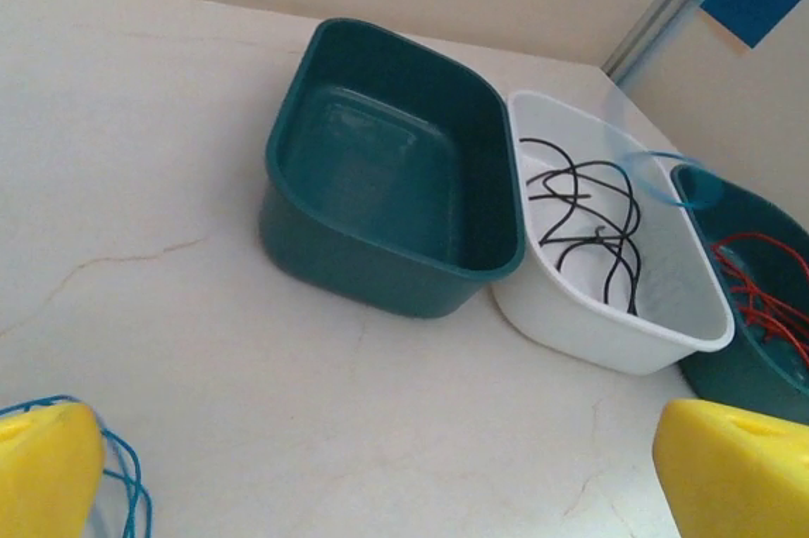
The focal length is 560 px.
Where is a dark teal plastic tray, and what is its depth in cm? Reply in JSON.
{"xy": [389, 210], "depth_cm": 40.5}
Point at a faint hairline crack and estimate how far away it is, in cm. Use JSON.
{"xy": [79, 268], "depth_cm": 28.3}
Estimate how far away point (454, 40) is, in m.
0.678
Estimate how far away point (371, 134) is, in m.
0.460
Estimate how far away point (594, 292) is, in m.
0.435
